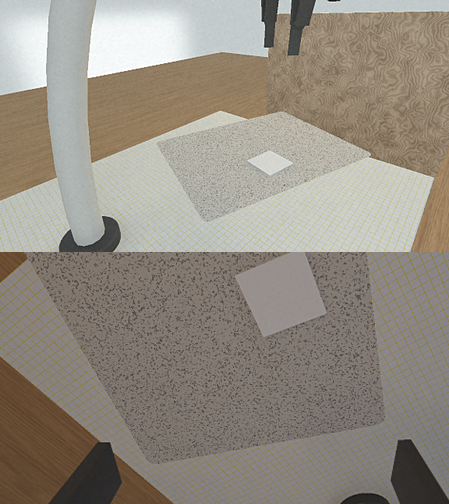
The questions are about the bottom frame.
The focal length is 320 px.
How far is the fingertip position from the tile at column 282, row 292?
26.3cm

